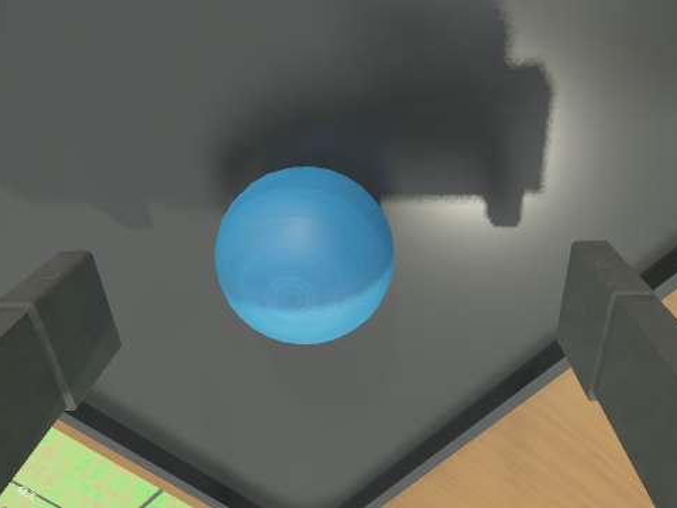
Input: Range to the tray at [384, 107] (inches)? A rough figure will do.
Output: 5
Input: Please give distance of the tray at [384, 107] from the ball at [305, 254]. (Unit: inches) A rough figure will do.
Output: 2
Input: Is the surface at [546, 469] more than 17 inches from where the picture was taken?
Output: no
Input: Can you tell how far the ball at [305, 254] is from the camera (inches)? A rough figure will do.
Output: 4
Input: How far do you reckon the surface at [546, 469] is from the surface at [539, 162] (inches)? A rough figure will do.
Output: 5
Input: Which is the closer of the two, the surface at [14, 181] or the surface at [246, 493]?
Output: surface at [14, 181]
